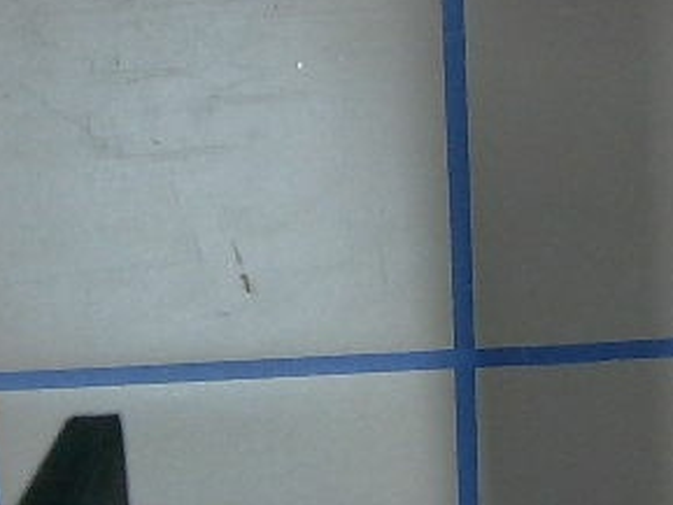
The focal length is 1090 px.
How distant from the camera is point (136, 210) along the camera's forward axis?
0.51 m

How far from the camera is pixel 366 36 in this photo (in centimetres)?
47.7

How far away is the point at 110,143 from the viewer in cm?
49.7

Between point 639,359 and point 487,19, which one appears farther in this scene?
point 639,359

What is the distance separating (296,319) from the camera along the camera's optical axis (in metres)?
0.52

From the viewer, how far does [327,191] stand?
1.645ft

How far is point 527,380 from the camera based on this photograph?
1.734 ft

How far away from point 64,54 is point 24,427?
18.6 cm

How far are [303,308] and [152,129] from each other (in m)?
0.11

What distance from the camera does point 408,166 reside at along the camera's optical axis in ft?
1.63

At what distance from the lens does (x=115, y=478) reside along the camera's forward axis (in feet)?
0.47

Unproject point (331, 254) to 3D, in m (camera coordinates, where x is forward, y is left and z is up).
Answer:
(0.511, 0.002, -0.001)

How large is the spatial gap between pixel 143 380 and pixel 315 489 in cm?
10.1

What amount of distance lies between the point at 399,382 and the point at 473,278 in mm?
64

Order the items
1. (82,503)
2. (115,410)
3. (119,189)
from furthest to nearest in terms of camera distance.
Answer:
(115,410)
(119,189)
(82,503)

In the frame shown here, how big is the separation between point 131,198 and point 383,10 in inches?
5.70

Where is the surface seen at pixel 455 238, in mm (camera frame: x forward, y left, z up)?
(507, -55, 7)

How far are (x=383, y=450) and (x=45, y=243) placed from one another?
0.625 feet

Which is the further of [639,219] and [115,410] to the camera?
[115,410]

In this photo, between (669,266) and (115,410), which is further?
(115,410)

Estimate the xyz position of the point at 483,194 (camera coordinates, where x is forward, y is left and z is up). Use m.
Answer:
(0.499, -0.068, 0.027)

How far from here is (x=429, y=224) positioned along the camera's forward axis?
505mm

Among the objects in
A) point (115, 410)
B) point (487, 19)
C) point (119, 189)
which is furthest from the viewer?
point (115, 410)
